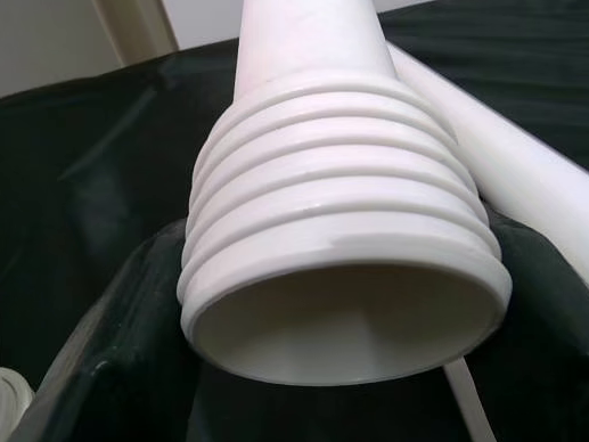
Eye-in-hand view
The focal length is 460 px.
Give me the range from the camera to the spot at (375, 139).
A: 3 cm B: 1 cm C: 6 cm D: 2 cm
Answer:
C: 6 cm
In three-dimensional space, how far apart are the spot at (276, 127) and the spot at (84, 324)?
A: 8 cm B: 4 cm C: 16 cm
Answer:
B: 4 cm
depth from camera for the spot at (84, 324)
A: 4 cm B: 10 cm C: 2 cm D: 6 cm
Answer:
D: 6 cm
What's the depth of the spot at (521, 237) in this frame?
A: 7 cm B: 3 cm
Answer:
A: 7 cm
